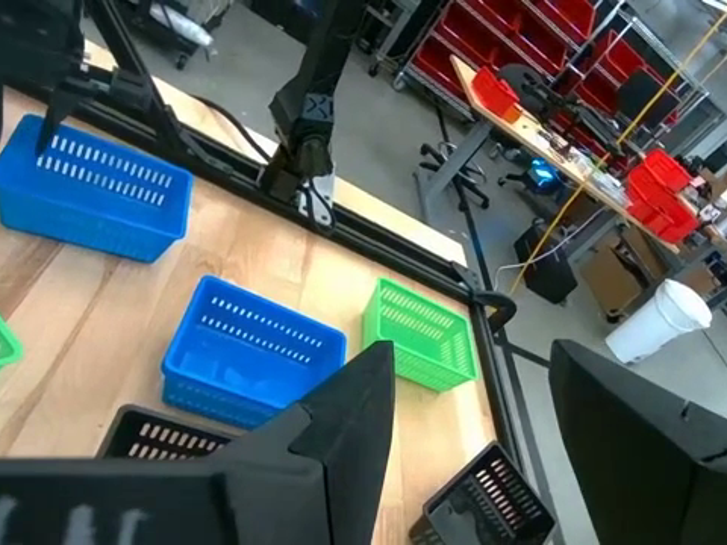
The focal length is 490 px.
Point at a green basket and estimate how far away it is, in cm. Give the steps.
Position in the image: (427, 332)
Endpoints: (366, 313), (476, 368)
Size in pixels = sqrt((476 - 366)**2 + (368 - 313)**2) = 123 px
Physical size ~ 15.4 cm
Depth = focal length * physical size / size in pixels = 490 * 15.4 / 123 = 61.3 cm
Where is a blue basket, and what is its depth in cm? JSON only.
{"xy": [94, 196], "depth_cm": 50.6}
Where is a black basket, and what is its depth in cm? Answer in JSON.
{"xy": [485, 509], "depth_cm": 53.4}
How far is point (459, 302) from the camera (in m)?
0.798
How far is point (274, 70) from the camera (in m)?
3.025
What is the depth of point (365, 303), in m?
0.654
